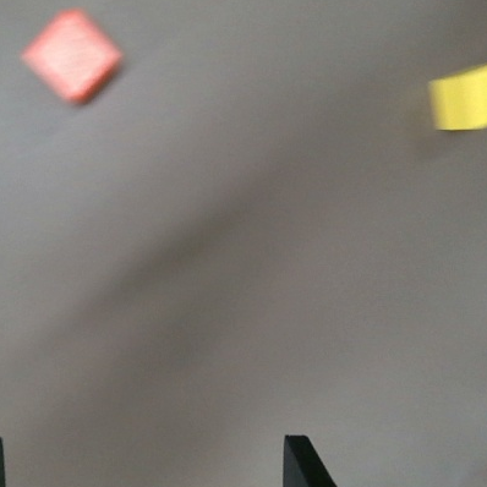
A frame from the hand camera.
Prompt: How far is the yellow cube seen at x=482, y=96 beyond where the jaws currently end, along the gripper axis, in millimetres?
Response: 274 mm

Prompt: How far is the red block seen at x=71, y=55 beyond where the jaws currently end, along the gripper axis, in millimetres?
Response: 226 mm

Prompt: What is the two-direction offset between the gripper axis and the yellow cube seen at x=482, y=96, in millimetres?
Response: 285 mm to the right, 191 mm up

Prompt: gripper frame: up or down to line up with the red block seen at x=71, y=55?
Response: up

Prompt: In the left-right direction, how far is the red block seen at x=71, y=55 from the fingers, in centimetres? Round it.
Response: 7 cm to the left

